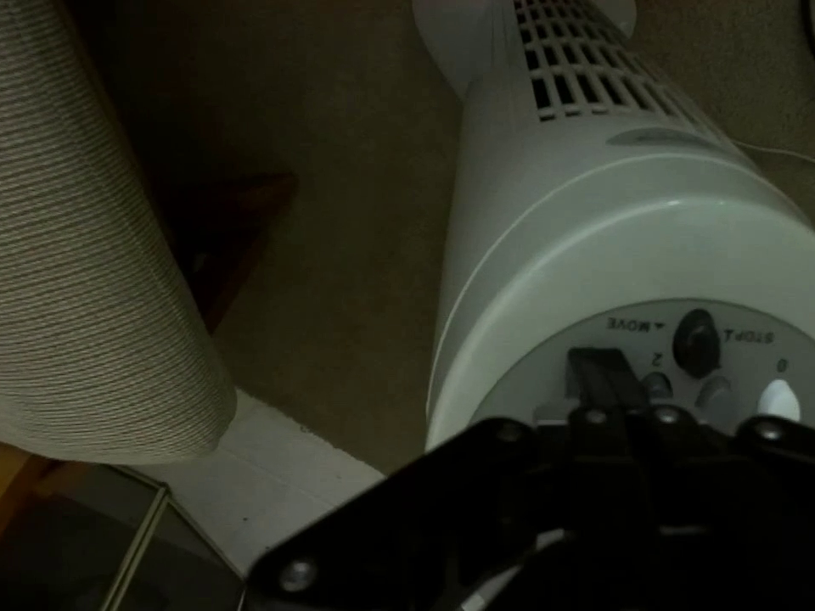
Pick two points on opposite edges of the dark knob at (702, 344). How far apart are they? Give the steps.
Real span ≈ 1.3 cm
Opposite edges: (672, 344), (720, 344)
Span in the image = 720 - 672 = 48 px
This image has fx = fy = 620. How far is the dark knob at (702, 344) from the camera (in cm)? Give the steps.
Depth = focal length · real span / span in the image = 620 · 1.3 / 48 = 16.8 cm
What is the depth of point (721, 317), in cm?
17.6
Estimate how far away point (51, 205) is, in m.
0.403
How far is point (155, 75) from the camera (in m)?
0.829
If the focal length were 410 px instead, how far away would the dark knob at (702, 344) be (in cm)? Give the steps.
Depth = focal length · real span / span in the image = 410 · 1.3 / 48 = 11.1 cm
